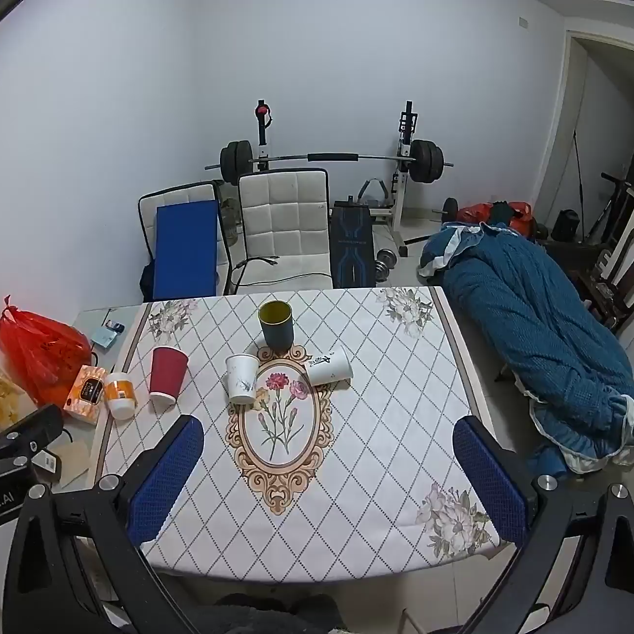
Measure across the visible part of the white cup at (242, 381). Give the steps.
Real size ~ 10.7 cm
Endpoints: (242, 353), (242, 404)
Apparent size = 404 - 353 = 51 px
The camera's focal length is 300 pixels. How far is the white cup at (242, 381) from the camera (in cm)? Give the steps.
Depth = focal length * real size / apparent size = 300 * 10.7 / 51 = 62.9 cm
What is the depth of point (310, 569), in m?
0.41
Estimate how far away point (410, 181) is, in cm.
231.8
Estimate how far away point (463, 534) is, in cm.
43.4
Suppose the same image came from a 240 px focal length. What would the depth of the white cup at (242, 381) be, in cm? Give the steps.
Depth = focal length * real size / apparent size = 240 * 10.7 / 51 = 50.4 cm
